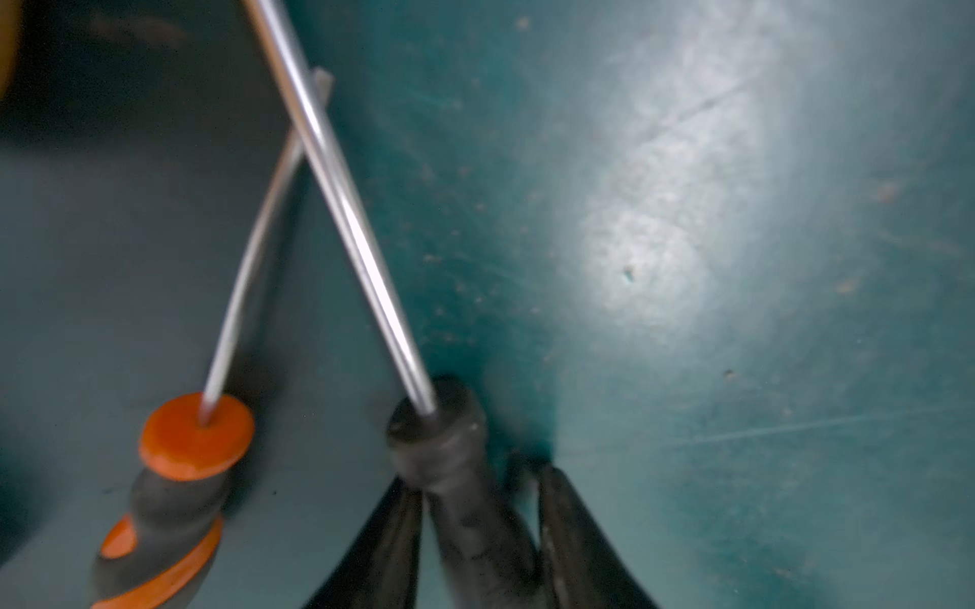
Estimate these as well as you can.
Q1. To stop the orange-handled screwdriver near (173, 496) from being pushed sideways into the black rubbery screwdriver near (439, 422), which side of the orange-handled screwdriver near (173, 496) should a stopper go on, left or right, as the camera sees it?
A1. Right

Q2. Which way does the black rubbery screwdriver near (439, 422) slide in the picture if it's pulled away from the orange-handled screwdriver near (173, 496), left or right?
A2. Right

